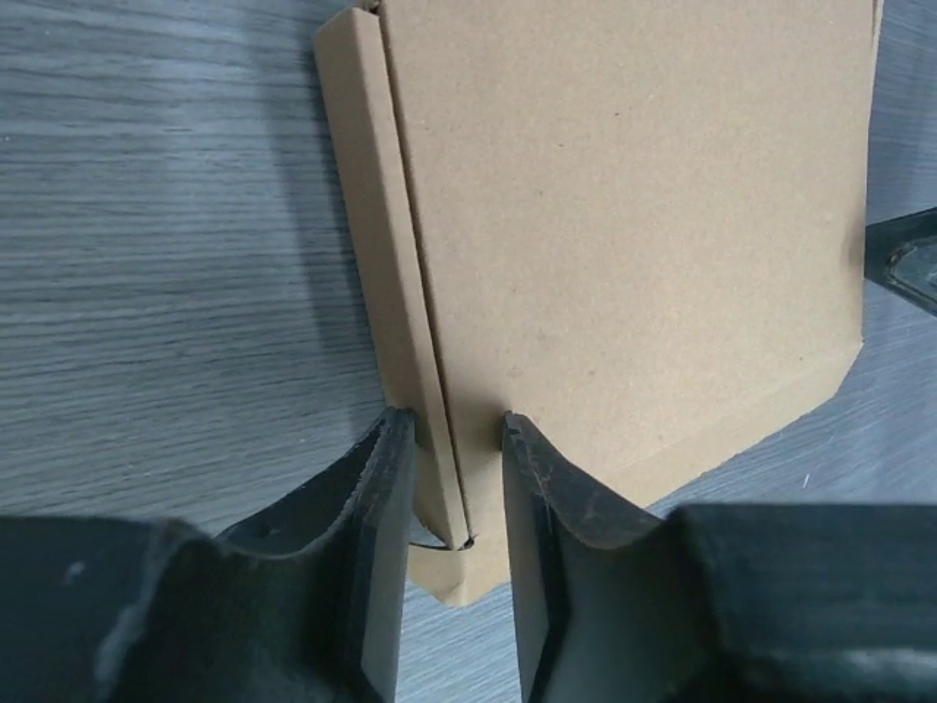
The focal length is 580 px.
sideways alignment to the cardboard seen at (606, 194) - right 42 millimeters
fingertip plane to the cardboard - 54 millimeters
